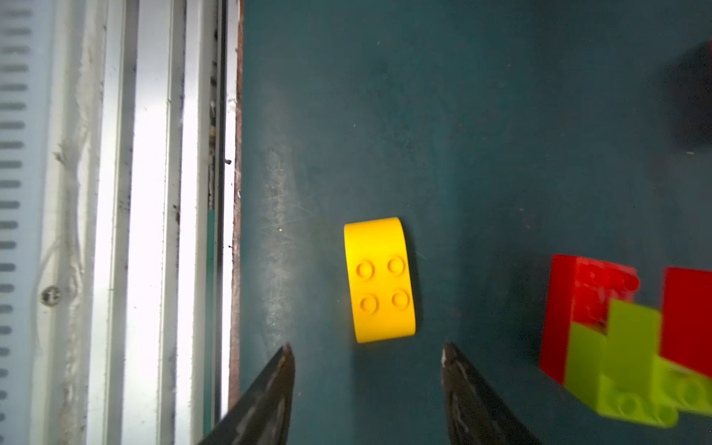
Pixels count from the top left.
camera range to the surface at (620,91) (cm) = 16.5
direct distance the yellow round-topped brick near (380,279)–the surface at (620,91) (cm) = 19.7
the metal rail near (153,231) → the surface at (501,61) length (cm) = 24.4
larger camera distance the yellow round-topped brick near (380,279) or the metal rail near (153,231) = metal rail
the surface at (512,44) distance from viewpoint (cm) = 16.6
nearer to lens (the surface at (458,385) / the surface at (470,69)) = surface at (458,385)
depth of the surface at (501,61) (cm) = 16.5
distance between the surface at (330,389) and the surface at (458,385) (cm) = 10.0
